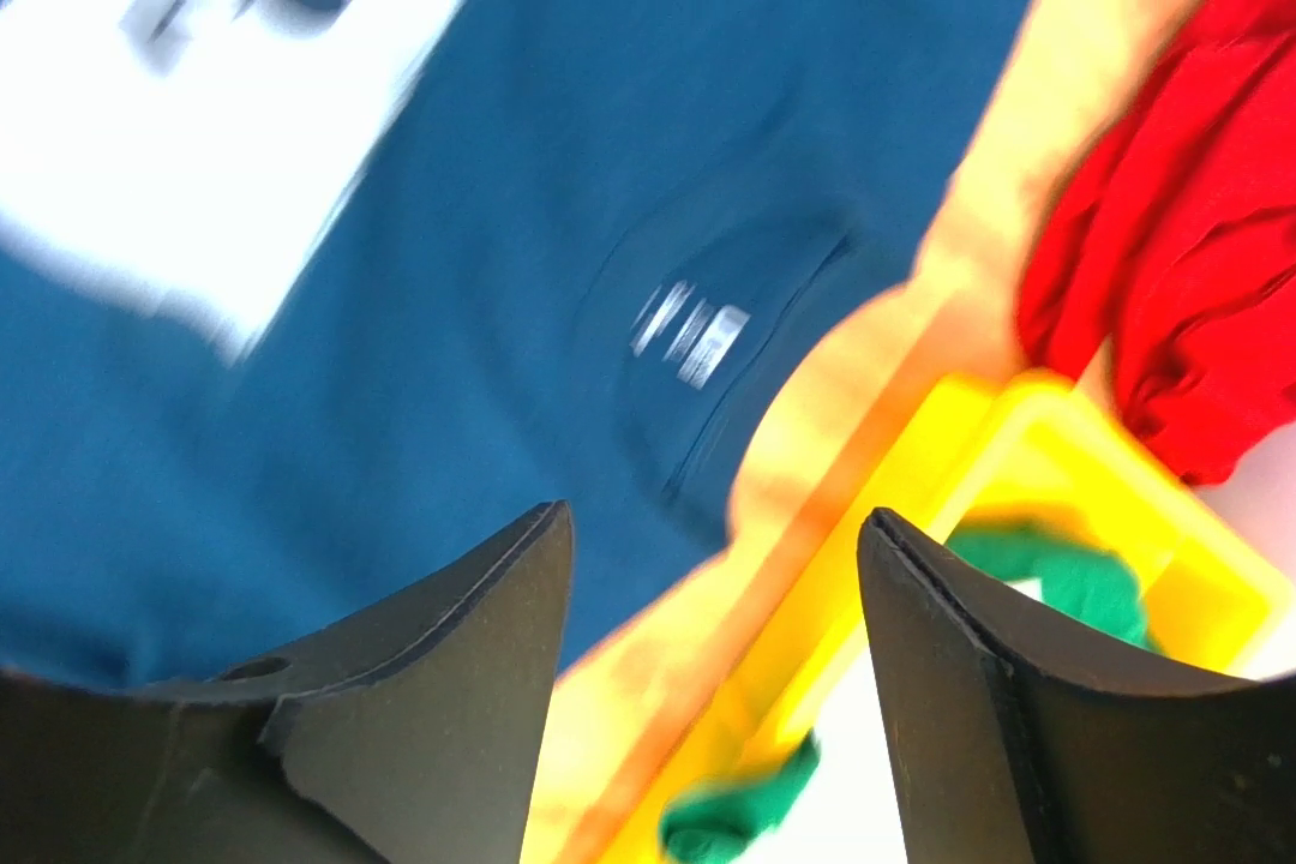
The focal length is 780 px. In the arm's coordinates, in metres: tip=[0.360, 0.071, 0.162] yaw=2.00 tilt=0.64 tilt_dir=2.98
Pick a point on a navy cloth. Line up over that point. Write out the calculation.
Navy cloth: pixel (642, 148)
Spot straight below the gripper: (560, 344)
Error right in the picture ~ 0.034 m
Error up in the picture ~ 0.066 m
Picture right, in the arm's axes = (cos(yaw), sin(yaw)) = (cos(2.00), sin(2.00)) = (-0.416, 0.909)
Picture up, in the arm's axes = (-sin(yaw), cos(yaw)) = (-0.909, -0.416)
Move = error right * picture right + error up * picture up = 0.034 * (-0.416, 0.909) + 0.066 * (-0.909, -0.416) = (-0.074, 0.003) m
New position = tip + move = (0.360, 0.071) + (-0.074, 0.003) = (0.286, 0.074) m
Length of the move = sqrt((-0.074)**2 + 0.003**2) = 0.074 m
Lined up before moving (within 0.02 m)? 0.074 >= 0.02, so no
